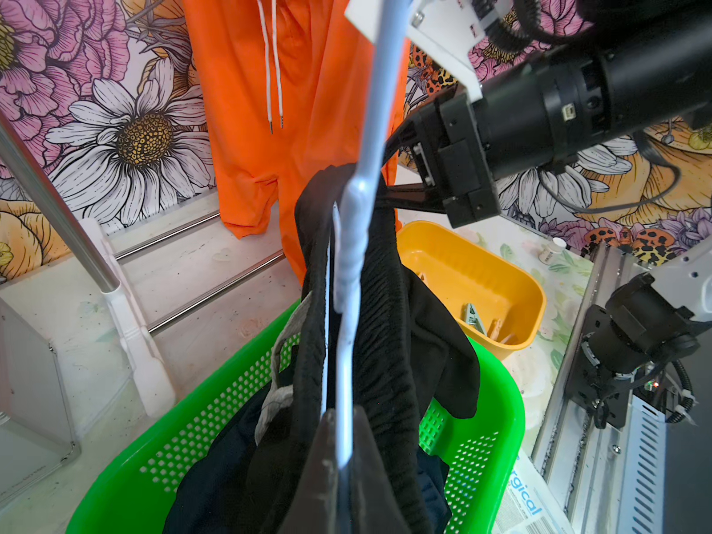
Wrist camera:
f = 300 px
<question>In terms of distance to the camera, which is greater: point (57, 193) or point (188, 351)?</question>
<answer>point (188, 351)</answer>
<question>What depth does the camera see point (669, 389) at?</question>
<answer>approximately 45.8 cm</answer>
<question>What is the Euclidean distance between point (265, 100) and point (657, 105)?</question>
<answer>approximately 45.5 cm</answer>
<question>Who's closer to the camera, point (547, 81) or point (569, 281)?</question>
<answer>point (547, 81)</answer>
